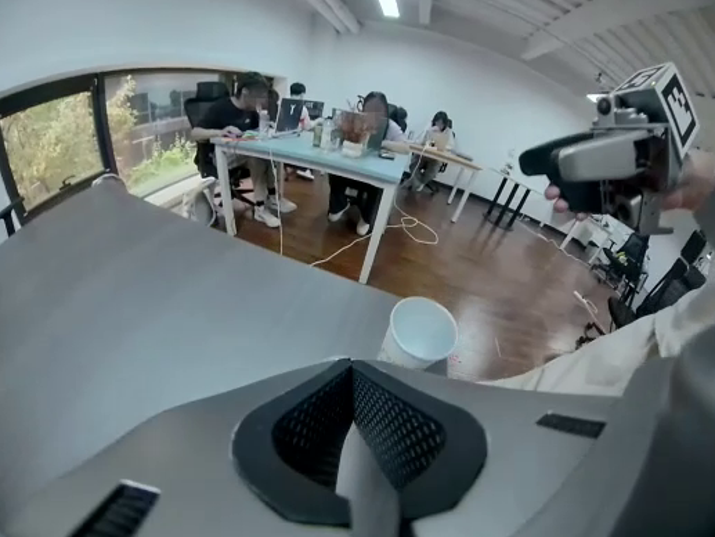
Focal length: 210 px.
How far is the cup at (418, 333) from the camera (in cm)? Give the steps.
True size ~ 7.5 cm
Endpoints: (389, 325), (456, 344)
Size in pixels = sqrt((456 - 389)**2 + (344 - 325)**2) = 70 px
Depth = focal length * true size / size in pixels = 210 * 7.5 / 70 = 22.5 cm
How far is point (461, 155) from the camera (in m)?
2.50
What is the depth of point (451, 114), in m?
3.15
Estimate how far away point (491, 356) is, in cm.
109.9
